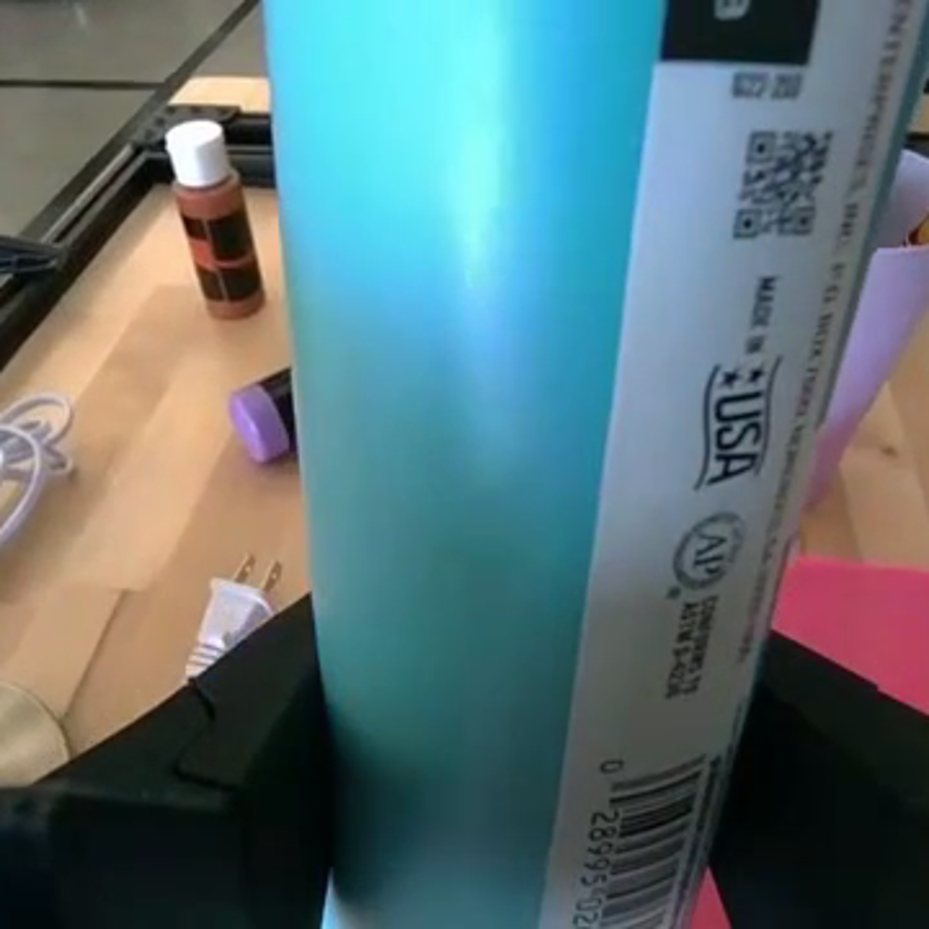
1. Looking at the bottle at pixel <207, 192>, how wide is it? (Unit: cm)
3.2cm
2. Sanity check: how long is the bottle at pixel <207, 192> really? (Unit: cm)
10.0cm
3. depth of the bottle at pixel <207, 192>
(Unit: cm)
41.0cm
